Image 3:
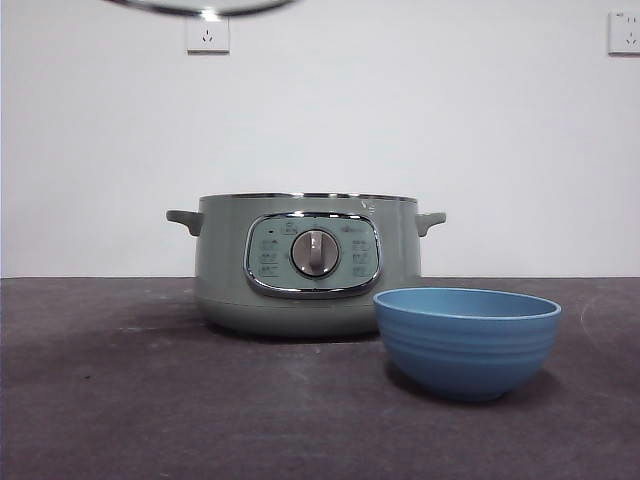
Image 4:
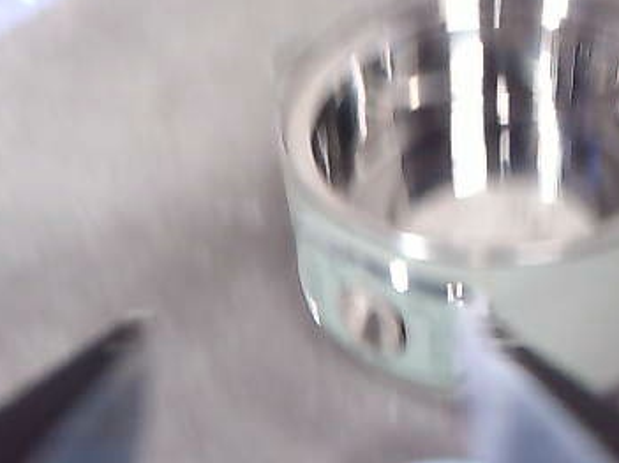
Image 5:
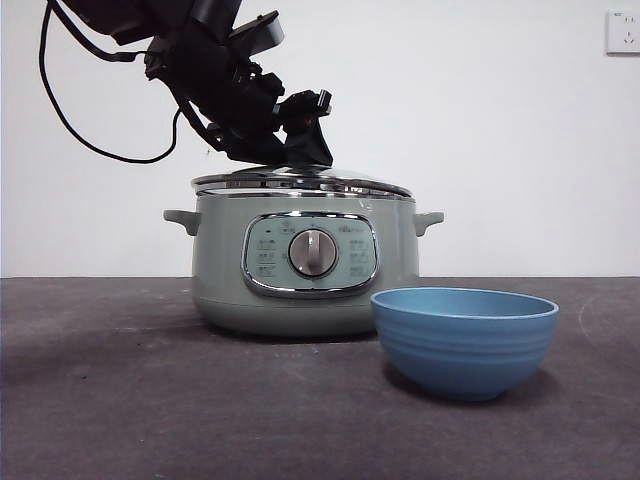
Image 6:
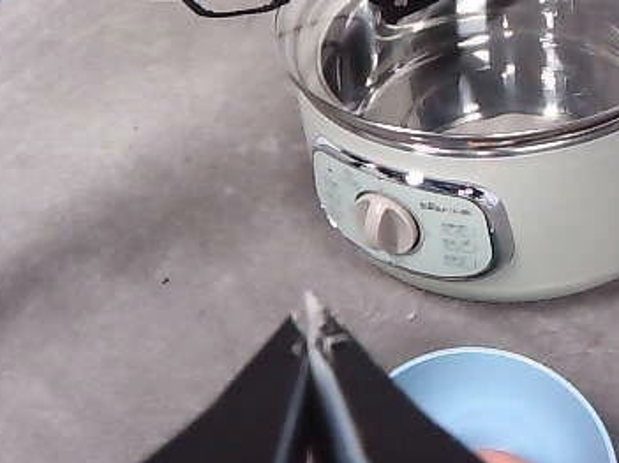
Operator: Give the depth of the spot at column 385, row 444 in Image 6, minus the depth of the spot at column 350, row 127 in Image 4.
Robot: -39.5 centimeters
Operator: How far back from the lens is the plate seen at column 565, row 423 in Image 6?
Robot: 38.1 centimeters
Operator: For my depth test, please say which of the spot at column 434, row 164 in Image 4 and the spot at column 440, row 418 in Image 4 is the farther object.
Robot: the spot at column 434, row 164 in Image 4
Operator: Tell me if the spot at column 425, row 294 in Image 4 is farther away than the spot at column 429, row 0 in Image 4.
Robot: no
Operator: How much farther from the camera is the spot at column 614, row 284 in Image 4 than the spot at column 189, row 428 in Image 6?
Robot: 27.4 centimeters
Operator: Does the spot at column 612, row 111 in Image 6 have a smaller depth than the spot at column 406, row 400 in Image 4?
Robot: yes
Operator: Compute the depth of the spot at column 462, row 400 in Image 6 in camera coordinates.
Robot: 41.0 centimeters
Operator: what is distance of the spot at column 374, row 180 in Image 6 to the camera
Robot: 40.9 centimeters
